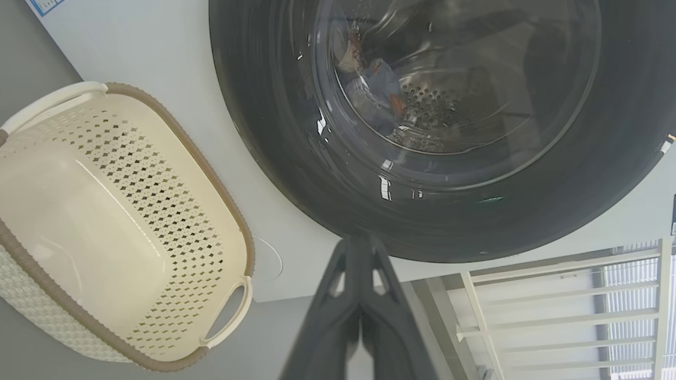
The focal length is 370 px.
> The spot at pixel (561, 204) nearer to the lens than the spot at pixel (614, 308)? (yes/no)
Yes.
> What's the z-distance of the spot at pixel (155, 150) from the camera in millimetres? Digits only.
467
> For this image, determine the depth of the spot at pixel (279, 344). Report lengths in millimetres. Digits only.
720
> Estimate the camera's range to the spot at pixel (228, 84). Report lengths in millimetres. Digits only.
387
